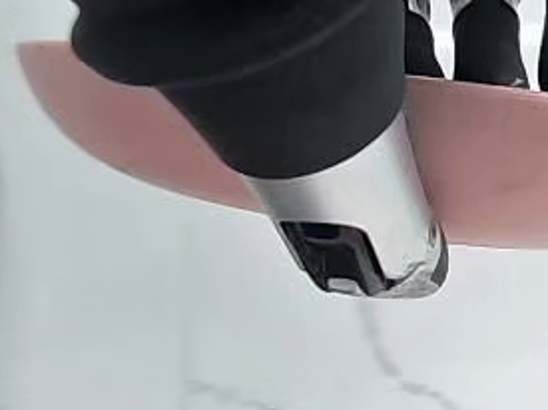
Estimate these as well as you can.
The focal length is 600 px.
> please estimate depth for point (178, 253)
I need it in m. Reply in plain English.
Point (178, 253) sits about 0.520 m away.
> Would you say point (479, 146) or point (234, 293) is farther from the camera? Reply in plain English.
The more distant is point (234, 293).
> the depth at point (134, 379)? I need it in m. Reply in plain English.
Roughly 0.524 m.
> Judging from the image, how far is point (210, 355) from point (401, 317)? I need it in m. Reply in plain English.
0.159 m
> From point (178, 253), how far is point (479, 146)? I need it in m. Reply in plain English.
Roughly 0.441 m in a straight line.
